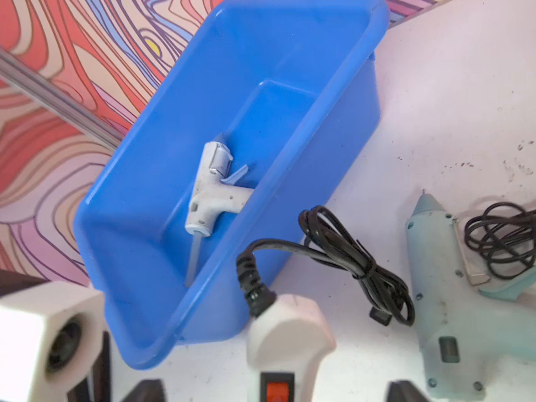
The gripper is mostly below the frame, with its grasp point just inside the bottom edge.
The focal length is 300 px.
the glue gun near 474,327 lateral side relative to the gripper: Right
fingertip approach offset of the glue gun near 474,327: 11.3 centimeters
